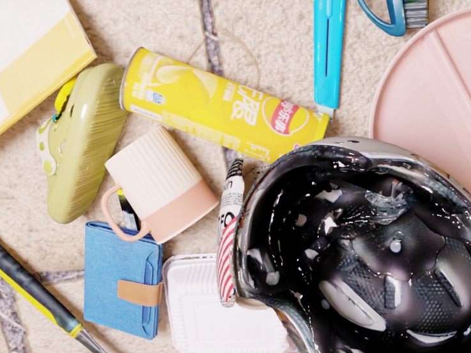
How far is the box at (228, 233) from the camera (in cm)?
64.4
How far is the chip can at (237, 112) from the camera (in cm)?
62.4
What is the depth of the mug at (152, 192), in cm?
64.7
